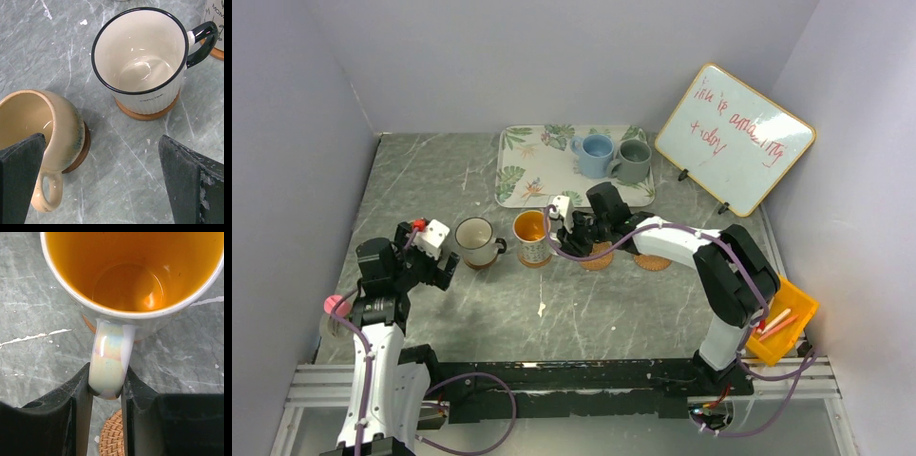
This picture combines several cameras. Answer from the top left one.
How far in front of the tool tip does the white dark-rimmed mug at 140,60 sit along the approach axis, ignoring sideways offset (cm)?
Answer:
12.6 cm
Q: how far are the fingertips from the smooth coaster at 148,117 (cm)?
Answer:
12.4 cm
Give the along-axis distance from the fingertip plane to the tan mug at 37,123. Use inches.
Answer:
3.2 in
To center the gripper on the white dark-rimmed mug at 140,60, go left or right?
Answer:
Right
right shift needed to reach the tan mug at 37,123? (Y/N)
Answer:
N
